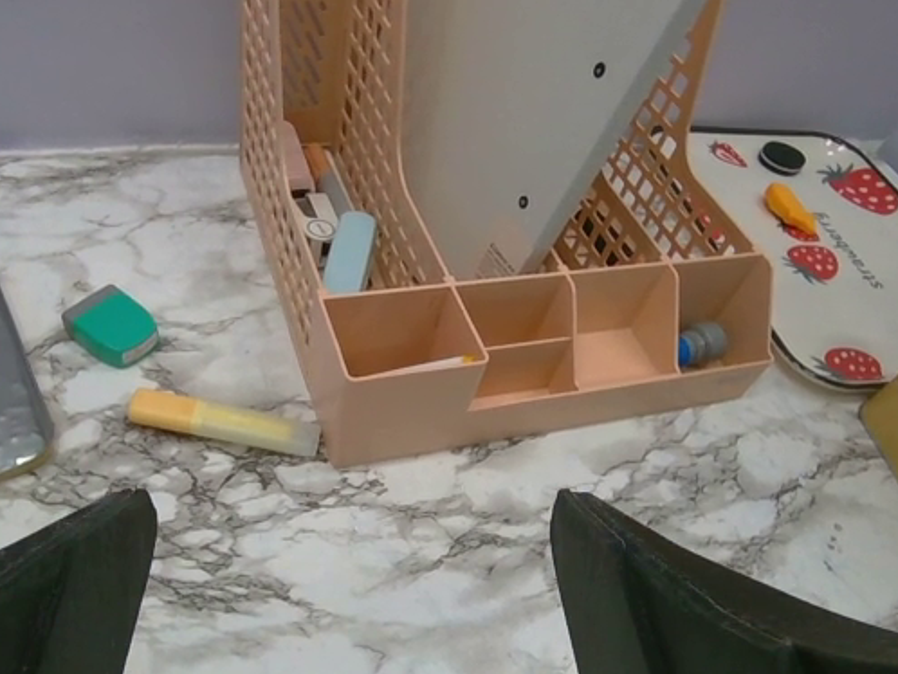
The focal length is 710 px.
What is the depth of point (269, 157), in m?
0.496
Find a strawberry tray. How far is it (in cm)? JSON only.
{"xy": [864, 249], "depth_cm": 67.4}
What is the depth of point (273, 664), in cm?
36.9
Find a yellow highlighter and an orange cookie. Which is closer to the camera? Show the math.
Yellow highlighter: at (220, 420), depth ≈ 43.3 cm
Orange cookie: at (788, 209), depth ≈ 67.5 cm
Comparison: 43.3 < 67.5
Answer: yellow highlighter
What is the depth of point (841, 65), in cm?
73.1
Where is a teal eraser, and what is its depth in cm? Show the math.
Location: (110, 325)
Opposite edges: (84, 299), (143, 358)
Apparent size = √((143 − 84)² + (358 − 299)²) = 83 px
True size ≈ 5.6 cm
Distance = focal length × true size / apparent size = 710 × 5.6 / 83 = 47.9 cm
